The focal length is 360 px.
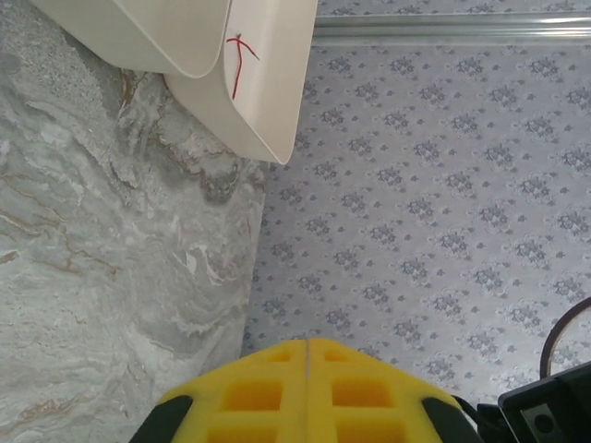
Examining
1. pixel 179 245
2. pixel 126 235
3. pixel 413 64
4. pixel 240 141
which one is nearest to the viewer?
pixel 126 235

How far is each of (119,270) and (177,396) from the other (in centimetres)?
30.7

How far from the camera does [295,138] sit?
769 millimetres

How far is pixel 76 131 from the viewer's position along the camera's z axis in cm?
27.1

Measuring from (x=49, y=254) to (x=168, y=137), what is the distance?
6.73 inches

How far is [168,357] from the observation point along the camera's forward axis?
428 mm

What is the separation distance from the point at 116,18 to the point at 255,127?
1.173 ft

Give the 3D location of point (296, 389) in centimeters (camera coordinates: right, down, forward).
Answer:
(-0.1, 3.0, 6.5)

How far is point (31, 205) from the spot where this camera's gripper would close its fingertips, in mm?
242

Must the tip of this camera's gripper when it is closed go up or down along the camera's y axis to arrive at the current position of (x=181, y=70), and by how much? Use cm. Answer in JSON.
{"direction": "up", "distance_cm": 14.5}

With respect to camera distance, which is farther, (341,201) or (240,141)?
(341,201)

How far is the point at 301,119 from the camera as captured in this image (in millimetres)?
772

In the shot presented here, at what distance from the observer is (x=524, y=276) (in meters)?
0.638

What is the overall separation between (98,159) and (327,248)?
493mm

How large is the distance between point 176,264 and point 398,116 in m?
0.526

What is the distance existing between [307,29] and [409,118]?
0.889ft

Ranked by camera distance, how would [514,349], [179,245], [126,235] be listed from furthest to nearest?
[514,349]
[179,245]
[126,235]

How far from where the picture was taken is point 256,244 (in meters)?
0.671

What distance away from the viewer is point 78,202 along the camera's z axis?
0.918 feet

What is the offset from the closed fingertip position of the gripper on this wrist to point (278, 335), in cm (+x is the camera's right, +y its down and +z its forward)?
(-4.4, 19.0, 62.7)

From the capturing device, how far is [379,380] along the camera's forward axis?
6.9 cm

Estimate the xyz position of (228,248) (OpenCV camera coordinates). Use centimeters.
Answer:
(-11.0, 4.1, 56.0)

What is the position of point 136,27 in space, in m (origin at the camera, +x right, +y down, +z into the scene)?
(-0.098, -0.117, 0.215)

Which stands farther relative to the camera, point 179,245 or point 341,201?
point 341,201

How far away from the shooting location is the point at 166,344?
1.386 feet

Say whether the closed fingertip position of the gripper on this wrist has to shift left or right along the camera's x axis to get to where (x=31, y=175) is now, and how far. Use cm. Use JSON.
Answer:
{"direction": "left", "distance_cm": 18.2}

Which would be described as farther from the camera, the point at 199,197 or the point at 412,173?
the point at 412,173
